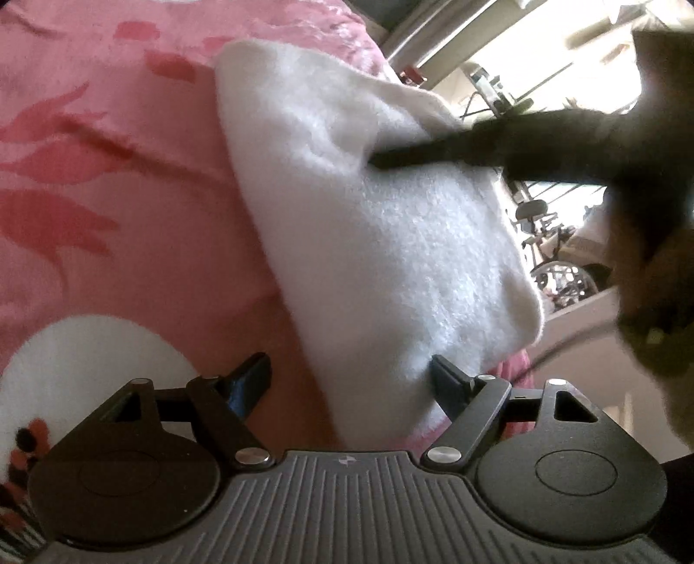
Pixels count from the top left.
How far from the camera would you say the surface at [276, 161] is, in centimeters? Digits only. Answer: 16.7
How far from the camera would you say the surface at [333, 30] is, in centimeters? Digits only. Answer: 40.5
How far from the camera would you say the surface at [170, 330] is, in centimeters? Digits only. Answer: 13.5
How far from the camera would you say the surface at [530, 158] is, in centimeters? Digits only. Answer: 7.7
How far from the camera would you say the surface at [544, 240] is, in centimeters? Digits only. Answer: 163.1
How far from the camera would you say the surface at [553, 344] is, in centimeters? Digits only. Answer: 114.2
